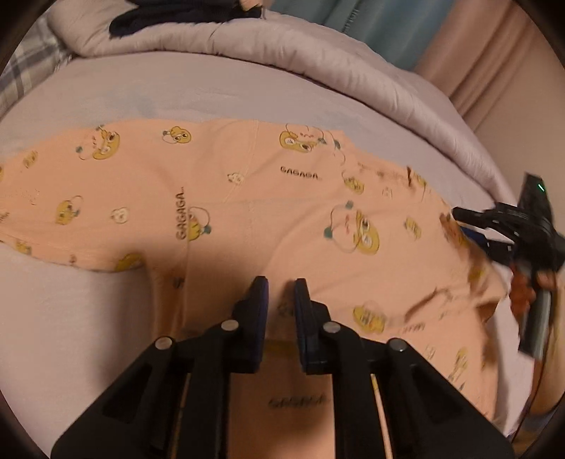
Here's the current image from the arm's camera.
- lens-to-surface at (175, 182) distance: 12.7 cm
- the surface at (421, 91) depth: 56.0 cm
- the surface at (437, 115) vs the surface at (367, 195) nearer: The surface at (367, 195)
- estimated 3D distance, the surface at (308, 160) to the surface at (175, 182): 10.6 cm
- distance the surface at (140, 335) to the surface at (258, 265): 7.6 cm
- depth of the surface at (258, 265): 11.4 cm
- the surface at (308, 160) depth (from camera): 17.4 cm
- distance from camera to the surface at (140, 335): 8.4 cm
